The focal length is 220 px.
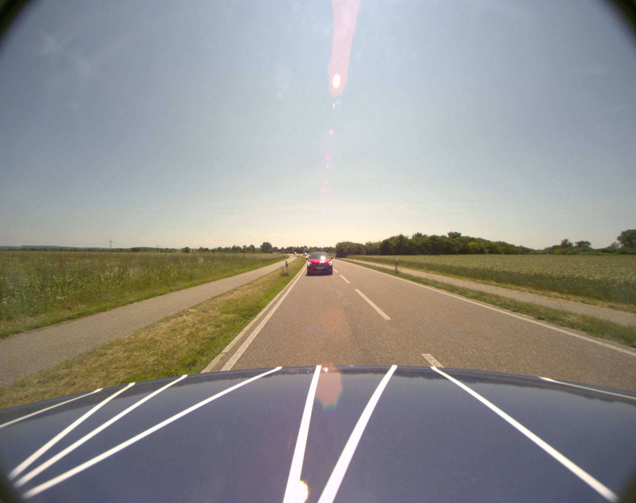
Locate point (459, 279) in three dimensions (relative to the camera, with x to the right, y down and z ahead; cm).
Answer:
(1039, 188, 1652)

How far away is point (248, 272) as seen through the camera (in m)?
22.7

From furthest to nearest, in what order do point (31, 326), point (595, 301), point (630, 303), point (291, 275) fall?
point (291, 275) > point (595, 301) > point (630, 303) > point (31, 326)

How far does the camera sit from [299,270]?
2064cm

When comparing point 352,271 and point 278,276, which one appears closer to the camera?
point 278,276

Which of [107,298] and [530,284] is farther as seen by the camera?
[530,284]

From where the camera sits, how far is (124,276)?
11592mm

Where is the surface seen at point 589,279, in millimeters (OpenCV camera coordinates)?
(11968, 1110, 9880)

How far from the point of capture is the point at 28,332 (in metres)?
5.70

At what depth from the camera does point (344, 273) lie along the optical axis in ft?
54.2

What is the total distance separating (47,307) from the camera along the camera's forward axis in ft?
22.9

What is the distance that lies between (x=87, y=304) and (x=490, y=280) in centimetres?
2122

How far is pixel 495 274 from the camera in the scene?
14.9 metres

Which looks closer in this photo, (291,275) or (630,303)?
(630,303)

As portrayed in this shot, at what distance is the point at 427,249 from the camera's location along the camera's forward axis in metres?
72.6

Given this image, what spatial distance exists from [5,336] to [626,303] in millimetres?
19592

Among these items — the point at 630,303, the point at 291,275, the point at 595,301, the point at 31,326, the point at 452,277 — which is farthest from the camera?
the point at 452,277

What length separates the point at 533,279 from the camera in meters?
12.1

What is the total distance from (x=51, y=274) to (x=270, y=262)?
26336 mm

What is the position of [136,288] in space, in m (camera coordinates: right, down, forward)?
(-8.70, 1.65, 10.65)

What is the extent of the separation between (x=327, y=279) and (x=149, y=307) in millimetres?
8632

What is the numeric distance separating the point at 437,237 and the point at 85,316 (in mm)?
82646

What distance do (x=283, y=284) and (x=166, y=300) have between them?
16.9ft
